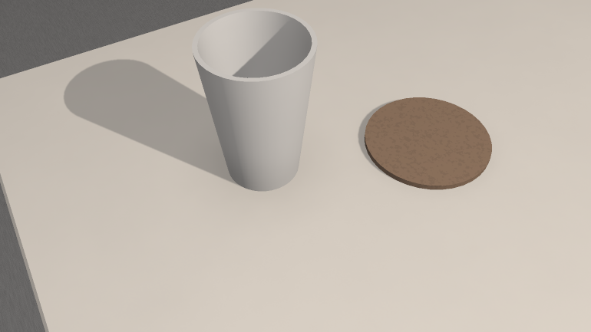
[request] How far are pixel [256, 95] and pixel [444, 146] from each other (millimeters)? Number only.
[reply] 155
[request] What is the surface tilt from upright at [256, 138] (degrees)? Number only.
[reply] 6
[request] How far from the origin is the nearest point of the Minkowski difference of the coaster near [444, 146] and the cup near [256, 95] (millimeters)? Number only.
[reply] 48
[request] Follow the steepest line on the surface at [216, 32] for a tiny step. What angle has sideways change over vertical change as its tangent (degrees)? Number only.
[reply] 6
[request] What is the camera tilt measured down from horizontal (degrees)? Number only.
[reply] 47
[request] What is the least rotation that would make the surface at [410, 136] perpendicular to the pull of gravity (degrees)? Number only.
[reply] 0
